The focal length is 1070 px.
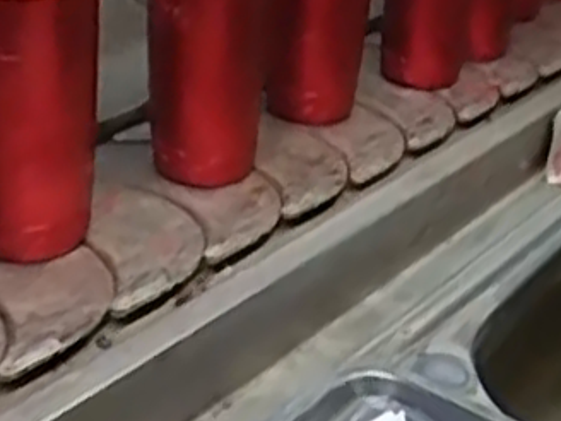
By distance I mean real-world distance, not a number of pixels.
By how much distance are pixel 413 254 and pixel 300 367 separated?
0.480 feet

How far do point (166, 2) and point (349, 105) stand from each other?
0.710 ft

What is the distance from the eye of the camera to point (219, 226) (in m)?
0.72

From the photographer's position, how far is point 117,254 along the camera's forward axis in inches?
27.13

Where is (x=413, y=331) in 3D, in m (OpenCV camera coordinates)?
(0.084, 0.076, 0.672)

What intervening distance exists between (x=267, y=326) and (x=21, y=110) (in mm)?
201

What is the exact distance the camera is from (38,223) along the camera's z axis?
66.6 cm

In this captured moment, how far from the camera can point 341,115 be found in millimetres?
875

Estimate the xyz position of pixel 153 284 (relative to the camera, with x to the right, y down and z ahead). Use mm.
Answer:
(-75, 44, 649)

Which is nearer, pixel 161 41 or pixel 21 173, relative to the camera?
pixel 21 173

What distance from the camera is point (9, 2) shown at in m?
0.60

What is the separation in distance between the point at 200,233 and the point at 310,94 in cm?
20.2

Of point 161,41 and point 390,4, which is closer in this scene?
point 161,41

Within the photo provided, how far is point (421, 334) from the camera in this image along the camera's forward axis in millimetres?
673

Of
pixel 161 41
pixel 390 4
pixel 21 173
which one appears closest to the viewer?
pixel 21 173

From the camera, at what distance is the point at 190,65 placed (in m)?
0.73

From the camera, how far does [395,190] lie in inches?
29.69

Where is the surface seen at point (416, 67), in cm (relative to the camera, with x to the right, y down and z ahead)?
(12.6, -13.3, 97.9)

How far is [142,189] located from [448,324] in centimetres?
23.8

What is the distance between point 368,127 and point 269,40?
0.362 ft

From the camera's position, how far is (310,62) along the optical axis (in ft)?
2.79

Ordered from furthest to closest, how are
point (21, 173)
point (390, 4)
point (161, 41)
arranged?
1. point (390, 4)
2. point (161, 41)
3. point (21, 173)
